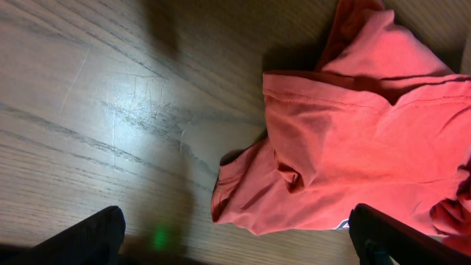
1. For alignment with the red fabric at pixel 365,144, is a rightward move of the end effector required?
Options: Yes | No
Yes
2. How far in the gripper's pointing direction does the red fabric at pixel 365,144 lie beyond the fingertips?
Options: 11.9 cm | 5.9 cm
11.9 cm
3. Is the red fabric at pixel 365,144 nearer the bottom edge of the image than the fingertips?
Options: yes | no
no
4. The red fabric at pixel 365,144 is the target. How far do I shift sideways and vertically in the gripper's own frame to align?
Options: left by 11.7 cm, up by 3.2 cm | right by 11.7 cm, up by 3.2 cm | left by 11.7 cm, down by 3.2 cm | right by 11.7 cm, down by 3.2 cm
right by 11.7 cm, down by 3.2 cm
